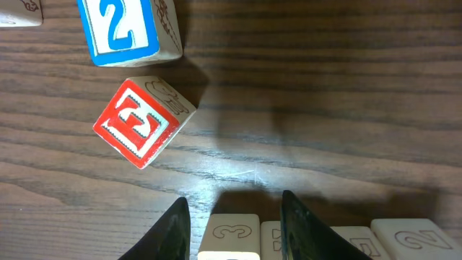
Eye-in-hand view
**Question:** To make the cube at (13, 14) bump the wooden block at (232, 235) by a sideways shove, should the shove go leftward or rightward, as the camera sees it?
**Answer:** Rightward

**Question:** After a left-right flip of the image, is the cube at (13, 14) to the left or right of the wooden block at (232, 235)?
**Answer:** Right

